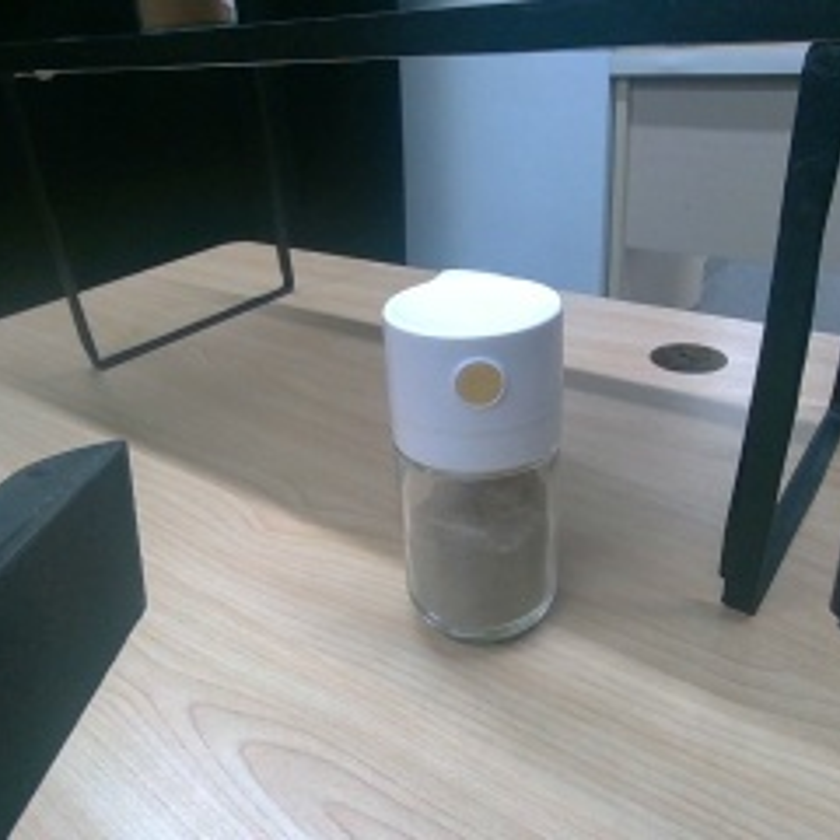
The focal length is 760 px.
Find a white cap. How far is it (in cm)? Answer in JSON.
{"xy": [477, 453], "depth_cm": 28.6}
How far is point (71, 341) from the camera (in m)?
0.75
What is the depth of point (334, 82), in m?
1.61
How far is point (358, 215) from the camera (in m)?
1.77
